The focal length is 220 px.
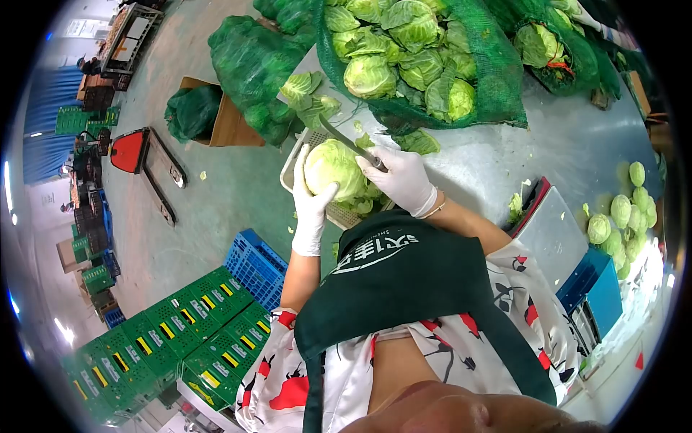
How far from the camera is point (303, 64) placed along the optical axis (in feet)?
1.950

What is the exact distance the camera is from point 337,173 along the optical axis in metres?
0.330

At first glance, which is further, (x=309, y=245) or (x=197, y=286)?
(x=197, y=286)

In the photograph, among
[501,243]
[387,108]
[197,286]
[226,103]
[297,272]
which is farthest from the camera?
[197,286]

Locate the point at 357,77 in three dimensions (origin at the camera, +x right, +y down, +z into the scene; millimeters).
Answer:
(36, -326, 455)

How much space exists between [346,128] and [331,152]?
1.033ft

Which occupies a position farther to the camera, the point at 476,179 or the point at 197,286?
the point at 197,286

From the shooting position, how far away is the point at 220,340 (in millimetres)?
1122

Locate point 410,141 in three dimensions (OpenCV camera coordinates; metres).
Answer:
(0.184, -0.199, 0.560)

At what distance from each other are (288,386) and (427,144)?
0.586 metres

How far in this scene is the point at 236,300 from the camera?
148.1cm

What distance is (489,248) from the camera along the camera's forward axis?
30.5 centimetres

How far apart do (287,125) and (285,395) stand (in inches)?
36.78

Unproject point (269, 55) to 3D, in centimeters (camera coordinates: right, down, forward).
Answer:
(-29.5, -65.0, 70.1)

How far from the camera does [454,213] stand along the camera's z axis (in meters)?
0.324

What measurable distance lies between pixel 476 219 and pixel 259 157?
4.824 feet

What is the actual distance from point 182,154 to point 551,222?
253.2 cm

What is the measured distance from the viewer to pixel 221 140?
1052mm

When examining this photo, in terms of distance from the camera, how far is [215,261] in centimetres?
179.8

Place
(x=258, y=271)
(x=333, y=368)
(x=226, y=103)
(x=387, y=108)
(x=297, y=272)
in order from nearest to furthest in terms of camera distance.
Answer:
(x=333, y=368)
(x=297, y=272)
(x=387, y=108)
(x=226, y=103)
(x=258, y=271)

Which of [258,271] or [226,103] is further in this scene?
[258,271]

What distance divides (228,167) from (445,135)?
1575 mm

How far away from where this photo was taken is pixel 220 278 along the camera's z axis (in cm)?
149.3
